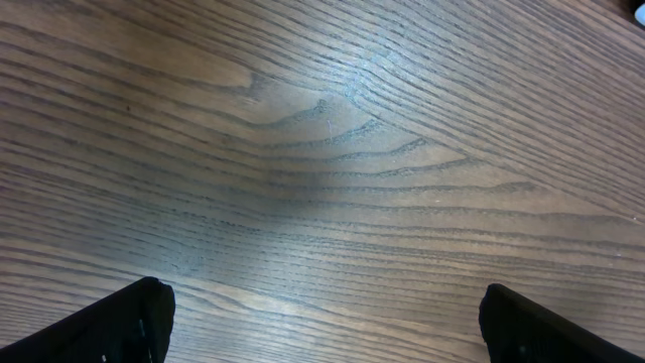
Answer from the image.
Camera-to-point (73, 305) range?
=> It's 18.5 cm away.
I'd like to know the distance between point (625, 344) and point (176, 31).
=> Around 40.5 cm.
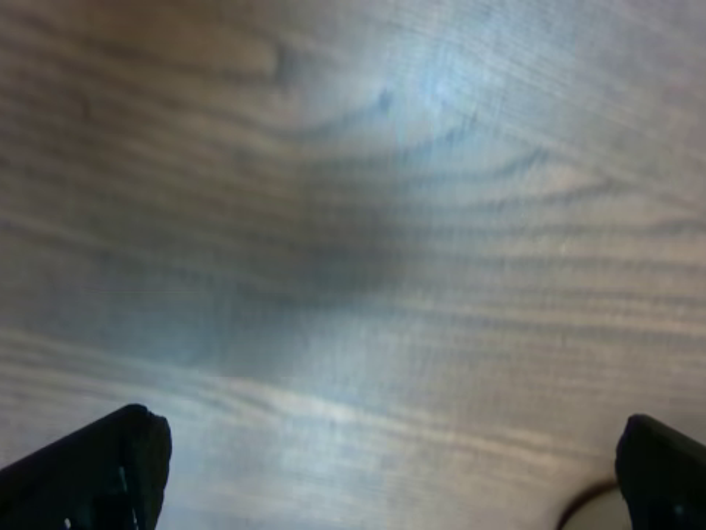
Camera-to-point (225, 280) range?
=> It's 18.1 cm away.
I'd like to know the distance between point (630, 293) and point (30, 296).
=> Around 23.6 cm.
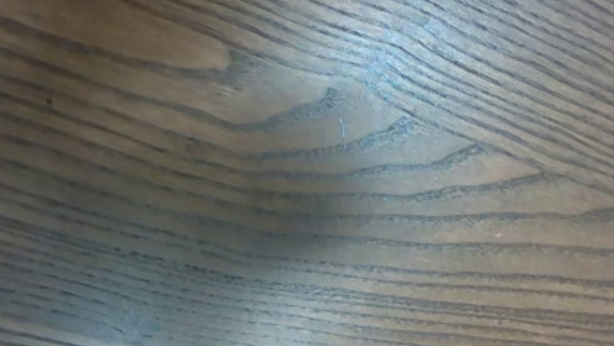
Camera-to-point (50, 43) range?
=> It's 16.2 cm away.
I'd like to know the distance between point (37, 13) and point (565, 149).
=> Around 19.9 cm.
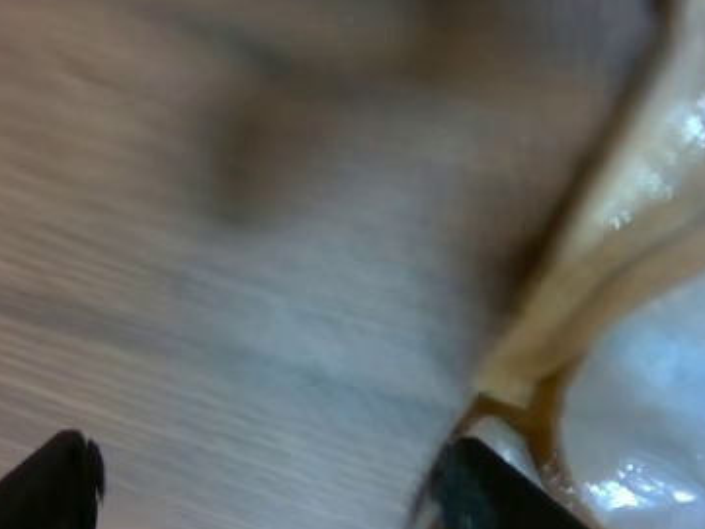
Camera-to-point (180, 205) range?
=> It's 12.0 cm away.
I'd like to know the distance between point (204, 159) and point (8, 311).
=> Around 6.6 cm.
